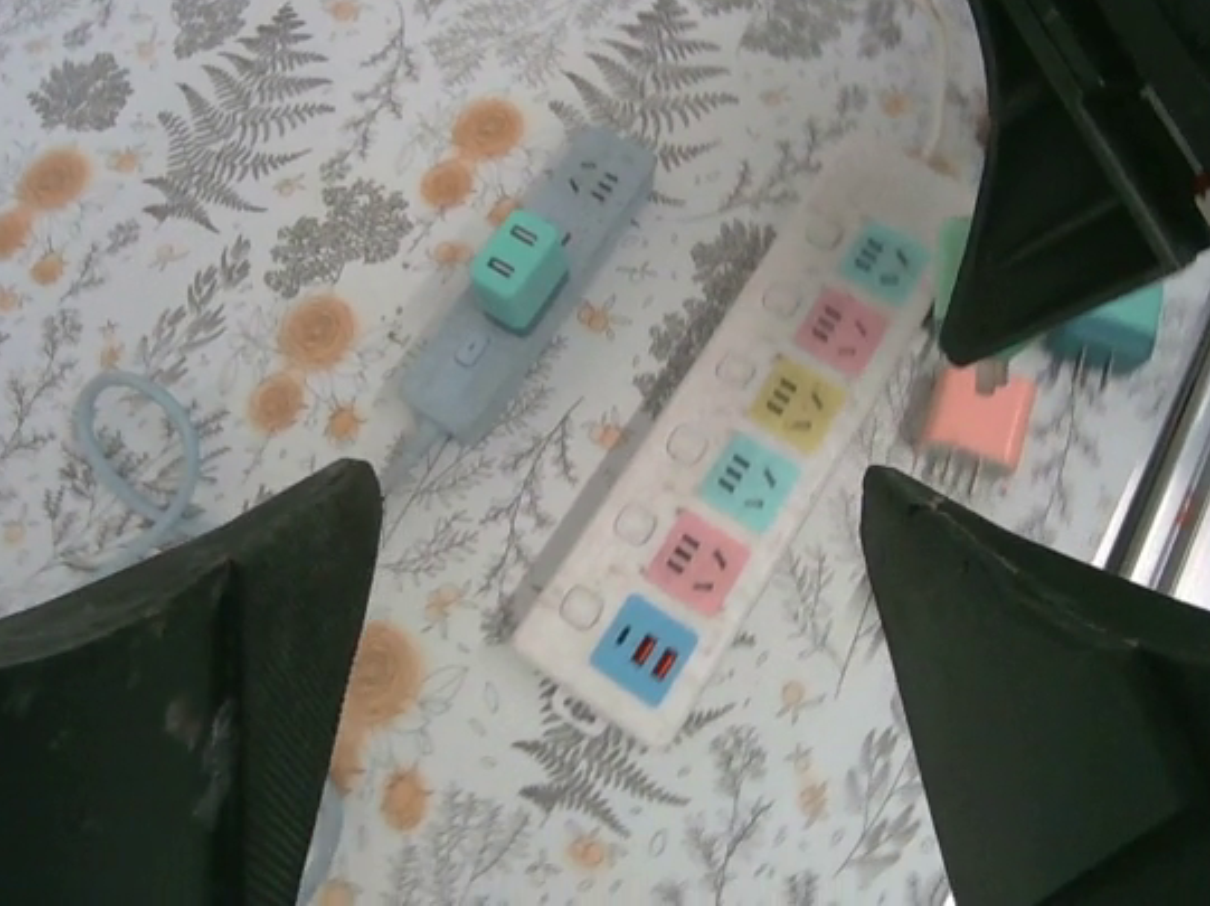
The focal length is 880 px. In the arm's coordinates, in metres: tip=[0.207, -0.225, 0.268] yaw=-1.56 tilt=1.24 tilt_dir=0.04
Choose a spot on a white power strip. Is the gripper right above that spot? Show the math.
White power strip: at (640, 614)
Spot straight below the gripper: (666, 617)
Gap right in the picture ~ -0.011 m
Gap up in the picture ~ 0.001 m
Picture right, in the arm's axes = (cos(yaw), sin(yaw)) = (cos(-1.56), sin(-1.56)) = (0.011, -1.000)
Picture up, in the arm's axes = (-sin(yaw), cos(yaw)) = (1.000, 0.011)
Move = gap right * picture right + gap up * picture up = -0.011 * (0.011, -1.000) + 0.001 * (1.000, 0.011) = (0.001, 0.011) m
Goal = tip + move = (0.207, -0.225) + (0.001, 0.011) = (0.208, -0.214) m
Distance to move = sqrt(0.001**2 + 0.011**2) = 0.011 m
Lined up (within 0.02 m)? 0.011 < 0.02, so yes
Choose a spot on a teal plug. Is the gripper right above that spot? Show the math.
Teal plug: at (520, 267)
Spot straight below the gripper: (666, 617)
Gap right in the picture ~ -0.059 m
Gap up in the picture ~ 0.142 m
Picture right, in the arm's axes = (cos(yaw), sin(yaw)) = (cos(-1.56), sin(-1.56)) = (0.011, -1.000)
Picture up, in the arm's axes = (-sin(yaw), cos(yaw)) = (1.000, 0.011)
Move = gap right * picture right + gap up * picture up = -0.059 * (0.011, -1.000) + 0.142 * (1.000, 0.011) = (0.141, 0.061) m
Goal = tip + move = (0.207, -0.225) + (0.141, 0.061) = (0.348, -0.164) m
Distance to move = sqrt(0.141**2 + 0.061**2) = 0.154 m
Lined up (within 0.02 m)? 0.154 >= 0.02, so no
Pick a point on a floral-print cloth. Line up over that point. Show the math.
Floral-print cloth: at (211, 166)
Spot straight below the gripper: (666, 617)
Gap right in the picture ~ -0.256 m
Gap up in the picture ~ 0.249 m
Picture right, in the arm's axes = (cos(yaw), sin(yaw)) = (cos(-1.56), sin(-1.56)) = (0.011, -1.000)
Picture up, in the arm's axes = (-sin(yaw), cos(yaw)) = (1.000, 0.011)
Move = gap right * picture right + gap up * picture up = -0.256 * (0.011, -1.000) + 0.249 * (1.000, 0.011) = (0.246, 0.259) m
Goal = tip + move = (0.207, -0.225) + (0.246, 0.259) = (0.453, 0.034) m
Distance to move = sqrt(0.246**2 + 0.259**2) = 0.357 m
Lined up already (within 0.02 m)? 0.357 >= 0.02, so no
